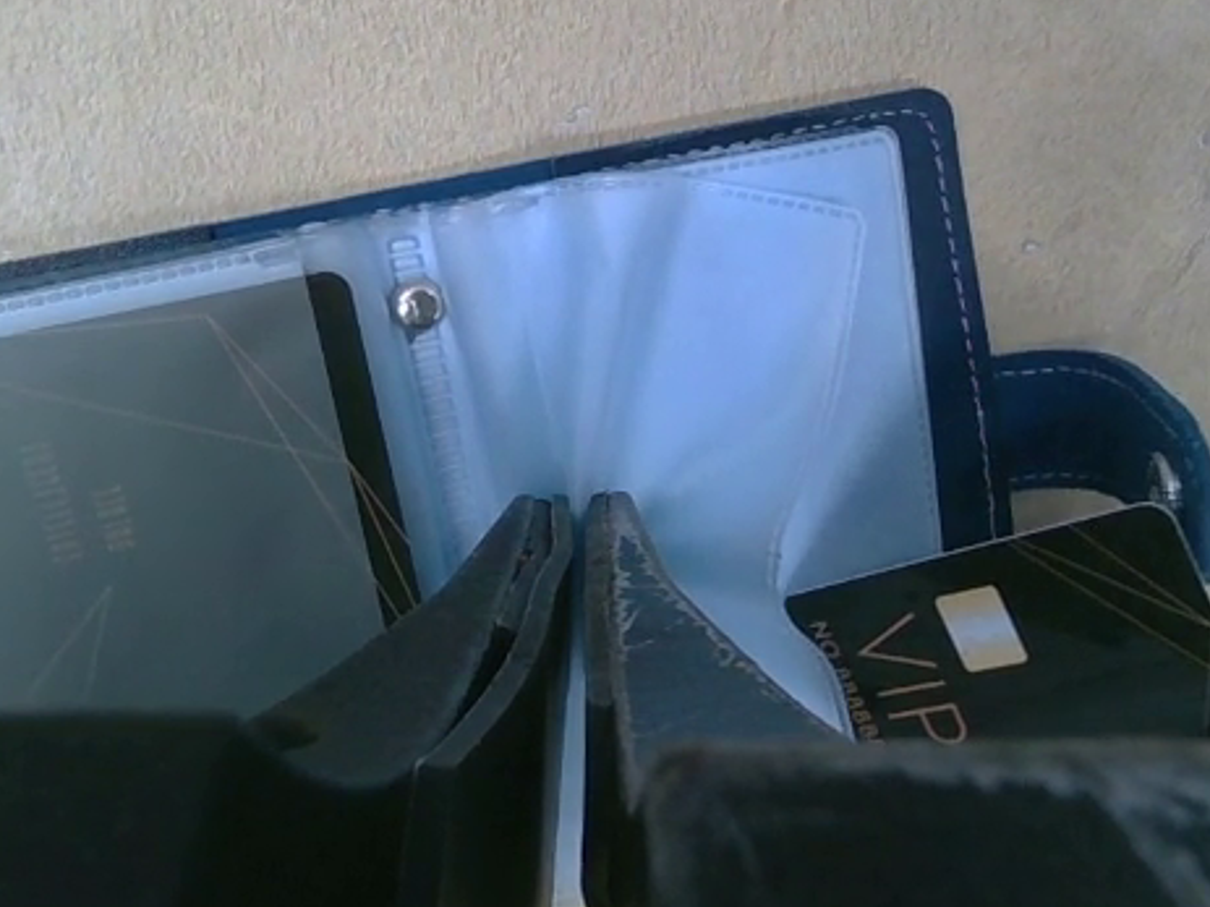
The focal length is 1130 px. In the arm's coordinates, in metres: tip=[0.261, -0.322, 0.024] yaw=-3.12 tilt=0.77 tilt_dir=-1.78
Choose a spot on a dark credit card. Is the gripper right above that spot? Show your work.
Dark credit card: at (1038, 633)
Where the gripper would land: (564, 501)
Offset right in the picture: about 0.052 m
Offset up in the picture: about -0.010 m
Picture right, in the arm's axes = (cos(yaw), sin(yaw)) = (cos(-3.12), sin(-3.12)) = (-1.000, -0.022)
Picture up, in the arm's axes = (-sin(yaw), cos(yaw)) = (0.022, -1.000)
Move = offset right * picture right + offset up * picture up = 0.052 * (-1.000, -0.022) + (-0.010) * (0.022, -1.000) = (-0.052, 0.009) m
Target = tip + move = (0.261, -0.322) + (-0.052, 0.009) = (0.209, -0.313) m
Distance to move = sqrt((-0.052)^2 + 0.009^2) = 0.053 m
Lined up (within 0.02 m)? 0.053 >= 0.02, so no
